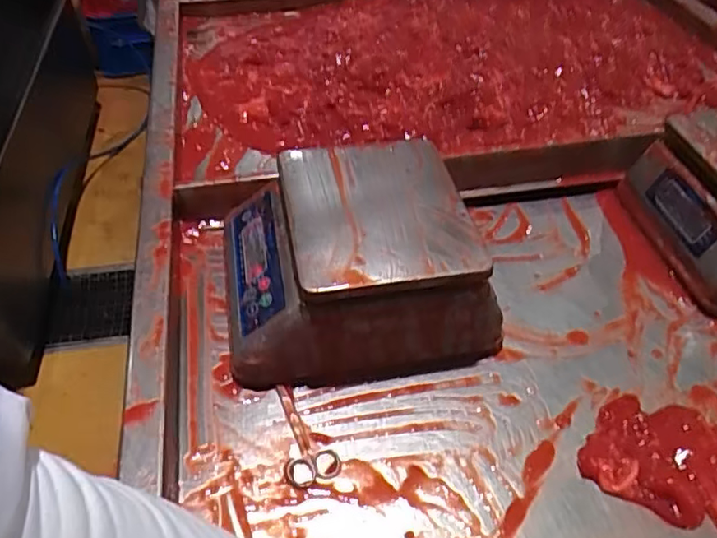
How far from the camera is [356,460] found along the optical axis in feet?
1.845

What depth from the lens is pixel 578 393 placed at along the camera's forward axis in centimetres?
62.1

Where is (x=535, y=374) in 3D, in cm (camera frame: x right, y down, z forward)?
(18.9, 11.3, 64.1)

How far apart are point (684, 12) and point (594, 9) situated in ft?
0.553

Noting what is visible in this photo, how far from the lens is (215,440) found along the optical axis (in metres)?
0.570

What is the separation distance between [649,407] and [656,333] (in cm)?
11.2

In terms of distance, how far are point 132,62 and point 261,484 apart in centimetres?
218.4

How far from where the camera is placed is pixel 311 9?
119.7 cm

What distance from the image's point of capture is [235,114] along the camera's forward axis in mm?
956

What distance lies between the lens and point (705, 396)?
2.033ft

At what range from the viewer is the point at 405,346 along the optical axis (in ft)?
2.012

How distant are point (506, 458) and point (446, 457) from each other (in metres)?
0.056

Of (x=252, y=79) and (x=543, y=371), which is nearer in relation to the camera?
(x=543, y=371)

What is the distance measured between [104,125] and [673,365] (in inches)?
84.40

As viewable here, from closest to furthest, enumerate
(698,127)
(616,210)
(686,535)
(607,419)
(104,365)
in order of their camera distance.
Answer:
(686,535)
(607,419)
(698,127)
(616,210)
(104,365)

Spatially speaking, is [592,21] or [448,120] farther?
[592,21]

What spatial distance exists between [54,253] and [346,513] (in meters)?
1.441

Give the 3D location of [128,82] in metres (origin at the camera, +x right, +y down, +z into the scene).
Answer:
(-0.971, -0.787, 2.536)

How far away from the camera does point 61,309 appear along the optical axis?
1.676 m

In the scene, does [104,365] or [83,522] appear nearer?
[83,522]

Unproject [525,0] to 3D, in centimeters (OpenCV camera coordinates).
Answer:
(35.6, -57.3, 128.2)

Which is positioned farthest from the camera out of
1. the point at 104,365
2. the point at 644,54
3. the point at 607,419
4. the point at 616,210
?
the point at 104,365

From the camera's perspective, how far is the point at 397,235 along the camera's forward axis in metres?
0.595
